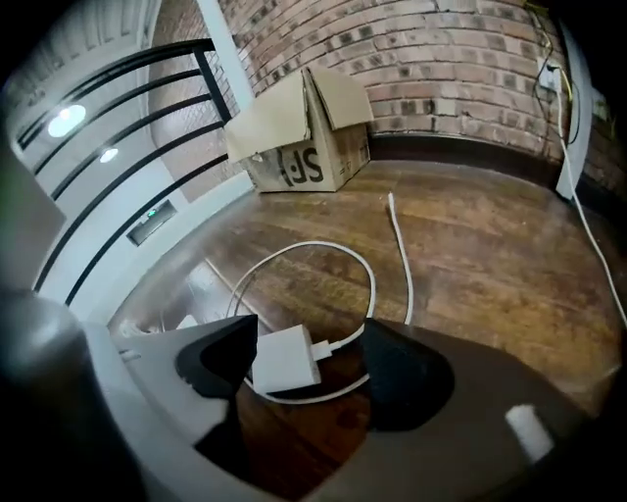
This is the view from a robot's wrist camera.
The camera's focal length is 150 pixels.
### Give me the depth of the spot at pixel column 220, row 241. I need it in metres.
~0.383 m

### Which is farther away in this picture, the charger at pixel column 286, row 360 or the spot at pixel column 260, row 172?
The spot at pixel column 260, row 172

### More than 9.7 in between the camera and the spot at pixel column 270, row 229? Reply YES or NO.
YES

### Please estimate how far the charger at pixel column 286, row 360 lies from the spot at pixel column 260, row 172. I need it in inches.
~22.6 in

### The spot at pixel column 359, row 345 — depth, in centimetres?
~12.5 cm

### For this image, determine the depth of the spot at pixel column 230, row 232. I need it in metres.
~0.403 m

